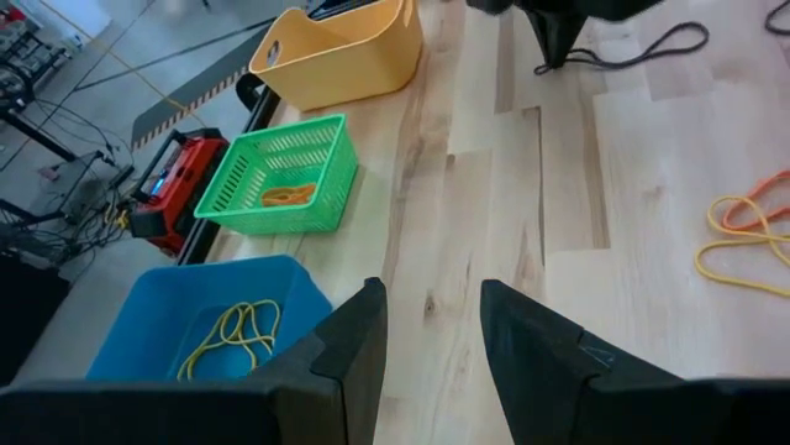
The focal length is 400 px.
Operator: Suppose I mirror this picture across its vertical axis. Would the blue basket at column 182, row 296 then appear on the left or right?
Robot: right
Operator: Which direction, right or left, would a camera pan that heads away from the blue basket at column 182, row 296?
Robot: right
